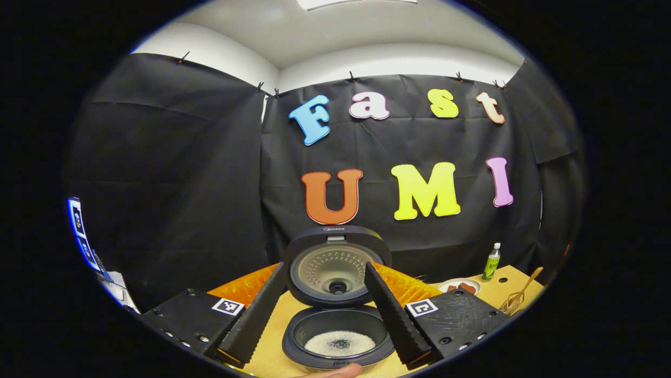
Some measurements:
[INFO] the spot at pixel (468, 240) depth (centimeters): 61
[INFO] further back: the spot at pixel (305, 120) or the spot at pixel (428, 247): spot at pixel (305, 120)
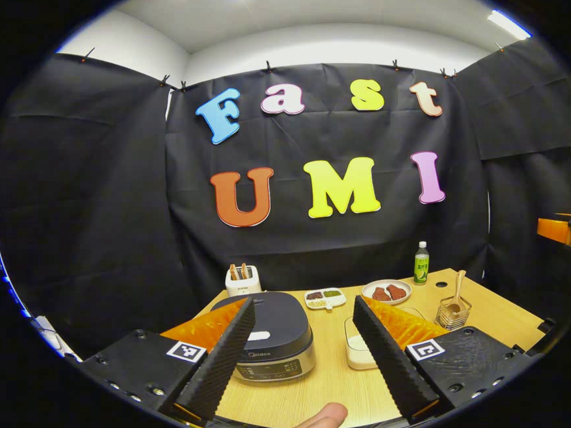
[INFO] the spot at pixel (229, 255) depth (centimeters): 94
